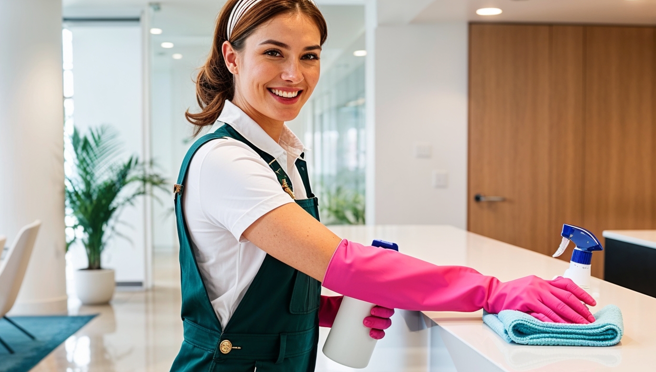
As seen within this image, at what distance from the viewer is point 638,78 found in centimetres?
554

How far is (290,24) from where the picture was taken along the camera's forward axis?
133cm

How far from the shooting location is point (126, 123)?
7239 mm

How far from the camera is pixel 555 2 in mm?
4700

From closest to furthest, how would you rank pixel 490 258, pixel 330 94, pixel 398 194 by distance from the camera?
pixel 490 258 → pixel 398 194 → pixel 330 94

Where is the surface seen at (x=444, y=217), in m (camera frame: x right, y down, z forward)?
(0.88, 0.24, 5.52)

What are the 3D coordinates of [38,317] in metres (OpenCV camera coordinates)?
(-2.45, 1.11, 6.10)

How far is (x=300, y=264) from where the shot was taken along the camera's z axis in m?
1.14

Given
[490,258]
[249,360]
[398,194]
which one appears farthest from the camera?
[398,194]

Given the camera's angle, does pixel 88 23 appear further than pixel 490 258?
Yes

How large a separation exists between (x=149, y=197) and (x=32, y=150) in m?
1.45

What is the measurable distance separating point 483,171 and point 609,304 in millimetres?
4138

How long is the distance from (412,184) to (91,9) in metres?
3.72

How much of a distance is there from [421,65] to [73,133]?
336cm

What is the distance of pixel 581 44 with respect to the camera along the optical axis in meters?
5.52

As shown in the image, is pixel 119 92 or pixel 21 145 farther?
pixel 119 92

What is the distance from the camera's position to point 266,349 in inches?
49.3

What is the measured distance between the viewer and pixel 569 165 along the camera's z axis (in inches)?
218

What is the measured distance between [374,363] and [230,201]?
0.90m

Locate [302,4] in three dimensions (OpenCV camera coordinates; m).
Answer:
(-0.05, -0.34, 1.37)

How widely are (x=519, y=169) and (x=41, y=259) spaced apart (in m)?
4.08

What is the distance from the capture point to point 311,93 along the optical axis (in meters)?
1.33
